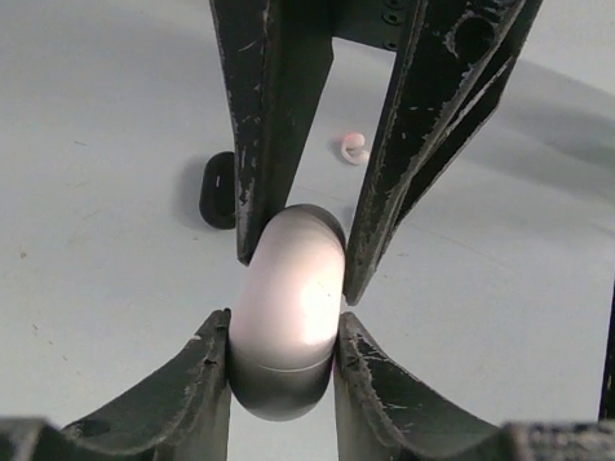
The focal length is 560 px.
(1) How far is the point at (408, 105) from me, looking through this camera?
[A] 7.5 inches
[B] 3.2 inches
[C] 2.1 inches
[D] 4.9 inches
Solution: [D] 4.9 inches
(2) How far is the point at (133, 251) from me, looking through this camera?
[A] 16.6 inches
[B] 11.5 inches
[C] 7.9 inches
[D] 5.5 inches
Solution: [A] 16.6 inches
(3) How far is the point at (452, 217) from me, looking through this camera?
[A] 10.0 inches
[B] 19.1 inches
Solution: [B] 19.1 inches
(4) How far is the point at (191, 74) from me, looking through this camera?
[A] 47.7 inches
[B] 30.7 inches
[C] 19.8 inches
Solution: [C] 19.8 inches
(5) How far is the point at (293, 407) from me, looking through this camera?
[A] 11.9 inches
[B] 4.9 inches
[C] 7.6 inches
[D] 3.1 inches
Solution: [B] 4.9 inches
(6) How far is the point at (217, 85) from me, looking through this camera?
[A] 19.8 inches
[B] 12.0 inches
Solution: [A] 19.8 inches
